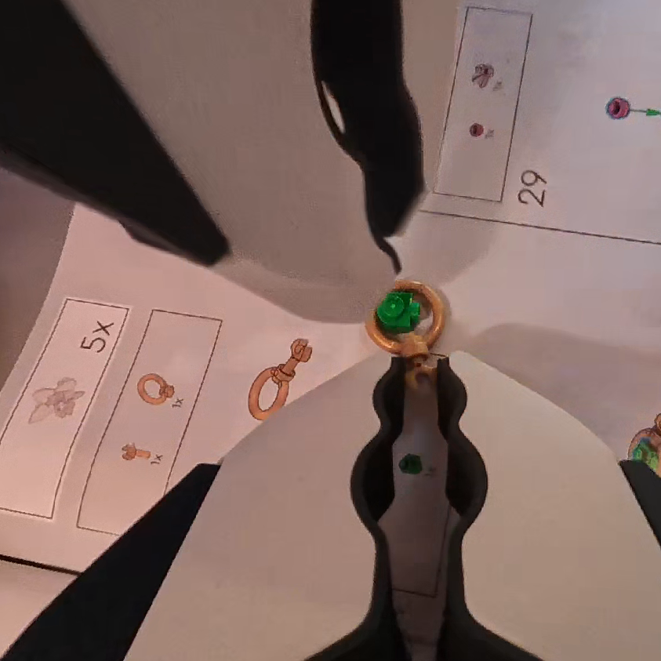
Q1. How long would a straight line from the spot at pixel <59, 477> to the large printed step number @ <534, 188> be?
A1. Straight-line distance, the spot at pixel <59, 477> to the large printed step number @ <534, 188>: 13.2 centimeters.

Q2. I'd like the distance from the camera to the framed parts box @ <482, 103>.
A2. In this image, the depth of the framed parts box @ <482, 103> is roughly 16.5 centimeters.

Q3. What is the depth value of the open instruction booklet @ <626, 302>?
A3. In this image, the depth of the open instruction booklet @ <626, 302> is roughly 14.1 centimeters.

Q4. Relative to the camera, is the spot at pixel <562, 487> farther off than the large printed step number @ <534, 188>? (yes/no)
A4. no

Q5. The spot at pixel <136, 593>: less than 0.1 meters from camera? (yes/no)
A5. yes

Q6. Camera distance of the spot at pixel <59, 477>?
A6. The spot at pixel <59, 477> has a depth from the camera of 15.3 centimeters.

